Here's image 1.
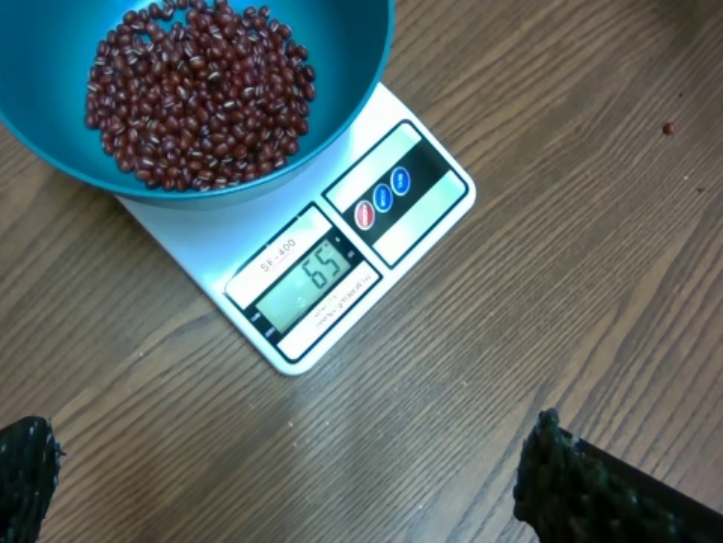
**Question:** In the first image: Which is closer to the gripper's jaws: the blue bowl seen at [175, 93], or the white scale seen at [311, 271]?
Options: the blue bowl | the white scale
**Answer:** the white scale

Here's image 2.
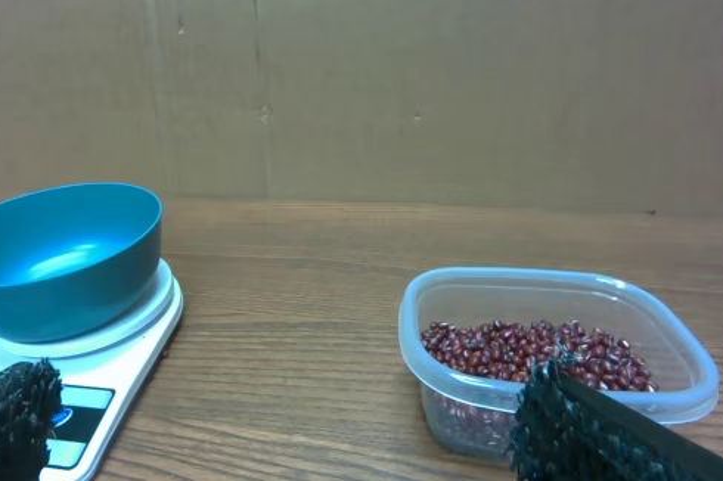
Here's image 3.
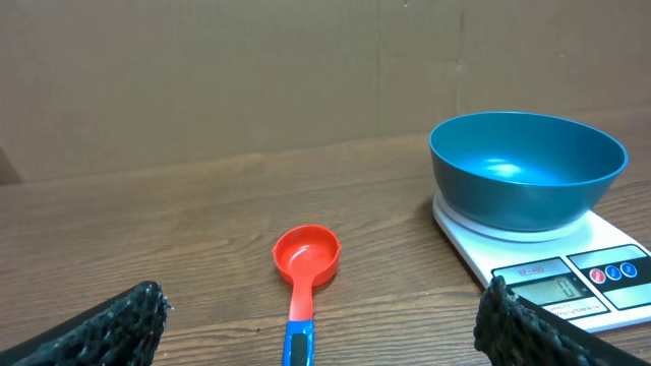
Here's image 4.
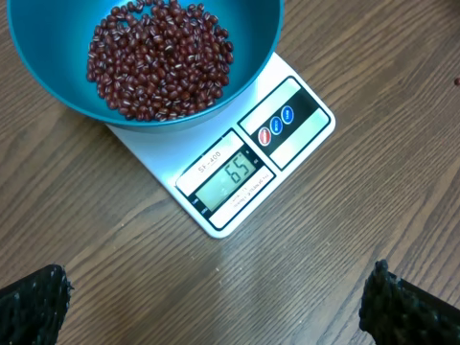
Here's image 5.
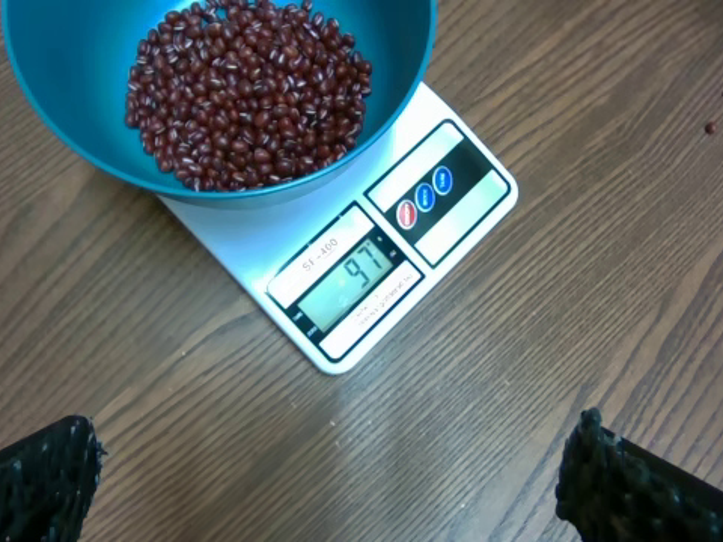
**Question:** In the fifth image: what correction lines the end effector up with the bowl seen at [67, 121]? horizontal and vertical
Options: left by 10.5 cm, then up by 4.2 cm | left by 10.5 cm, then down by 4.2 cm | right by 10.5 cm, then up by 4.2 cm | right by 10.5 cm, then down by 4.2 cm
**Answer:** left by 10.5 cm, then up by 4.2 cm

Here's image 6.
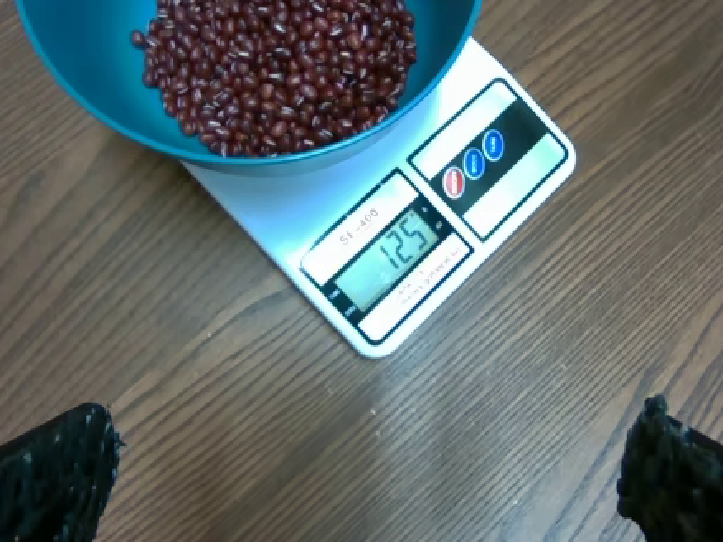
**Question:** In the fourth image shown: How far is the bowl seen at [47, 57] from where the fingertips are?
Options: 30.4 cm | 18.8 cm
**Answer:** 18.8 cm

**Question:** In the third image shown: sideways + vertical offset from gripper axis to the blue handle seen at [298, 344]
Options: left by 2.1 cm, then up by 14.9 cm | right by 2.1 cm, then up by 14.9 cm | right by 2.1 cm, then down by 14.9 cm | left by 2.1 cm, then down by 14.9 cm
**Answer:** left by 2.1 cm, then down by 14.9 cm

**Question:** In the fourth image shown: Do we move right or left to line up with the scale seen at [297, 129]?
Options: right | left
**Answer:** right

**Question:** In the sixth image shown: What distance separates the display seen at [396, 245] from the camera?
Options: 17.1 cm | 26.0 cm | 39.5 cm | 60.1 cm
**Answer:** 26.0 cm

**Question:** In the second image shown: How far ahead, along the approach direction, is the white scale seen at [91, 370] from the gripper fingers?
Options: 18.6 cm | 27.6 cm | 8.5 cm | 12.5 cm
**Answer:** 18.6 cm

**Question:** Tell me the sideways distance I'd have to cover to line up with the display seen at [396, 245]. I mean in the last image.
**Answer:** Right by 0.9 cm.

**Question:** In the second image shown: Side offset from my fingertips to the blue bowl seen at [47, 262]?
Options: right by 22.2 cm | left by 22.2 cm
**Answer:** left by 22.2 cm

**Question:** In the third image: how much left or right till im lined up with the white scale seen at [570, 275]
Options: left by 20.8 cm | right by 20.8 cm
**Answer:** right by 20.8 cm

